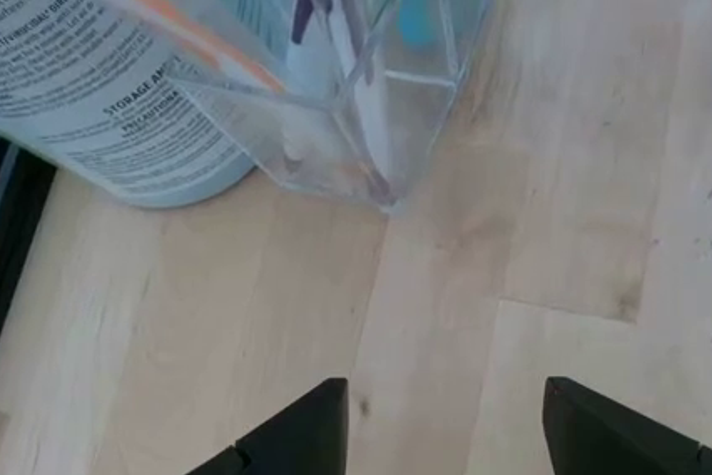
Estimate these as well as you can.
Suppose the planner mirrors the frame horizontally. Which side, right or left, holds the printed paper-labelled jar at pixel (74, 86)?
Right.

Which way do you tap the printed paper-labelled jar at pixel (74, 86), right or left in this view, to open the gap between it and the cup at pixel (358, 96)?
Left.

